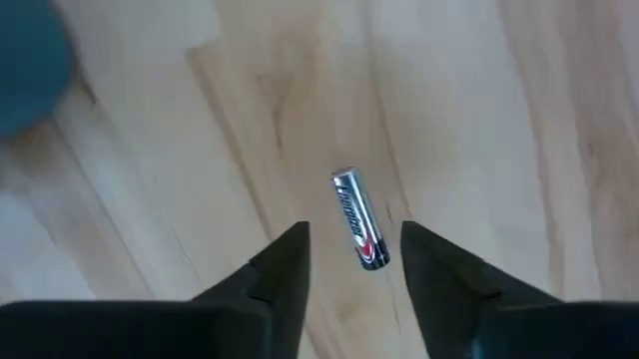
depth reading for the spot at (533, 138) - 14.5 cm
depth reading for the spot at (403, 150) - 15.1 cm
depth reading for the silver battery at (357, 219) - 15.5 cm
depth reading for the spot at (85, 179) - 16.8 cm
